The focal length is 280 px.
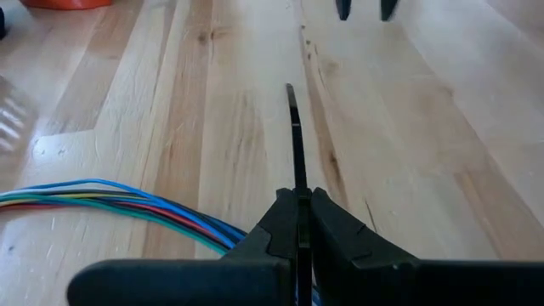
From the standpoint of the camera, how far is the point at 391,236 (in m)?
0.140

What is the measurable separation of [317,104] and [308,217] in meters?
0.127

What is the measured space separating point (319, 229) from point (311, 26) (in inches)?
9.24

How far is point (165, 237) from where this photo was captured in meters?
0.152

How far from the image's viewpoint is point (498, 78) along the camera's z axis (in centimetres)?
19.7

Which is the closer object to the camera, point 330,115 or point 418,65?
point 330,115

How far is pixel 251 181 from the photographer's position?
168mm

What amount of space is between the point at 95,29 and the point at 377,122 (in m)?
0.321

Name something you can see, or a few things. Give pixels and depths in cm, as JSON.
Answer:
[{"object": "ziptie", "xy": [296, 135], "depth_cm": 18.3}]

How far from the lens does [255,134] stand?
19.0 cm

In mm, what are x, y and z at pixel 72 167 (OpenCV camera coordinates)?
(-140, 9, 190)

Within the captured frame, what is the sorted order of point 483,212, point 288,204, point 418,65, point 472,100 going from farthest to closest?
point 418,65 > point 472,100 > point 483,212 > point 288,204

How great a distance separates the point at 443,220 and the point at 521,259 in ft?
0.114

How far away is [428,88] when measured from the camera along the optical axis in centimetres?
19.8

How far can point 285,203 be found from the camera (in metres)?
0.091

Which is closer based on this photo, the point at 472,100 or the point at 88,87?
the point at 472,100

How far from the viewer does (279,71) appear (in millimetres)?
227

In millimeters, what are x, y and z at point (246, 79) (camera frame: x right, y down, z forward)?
(-22, -62, 226)
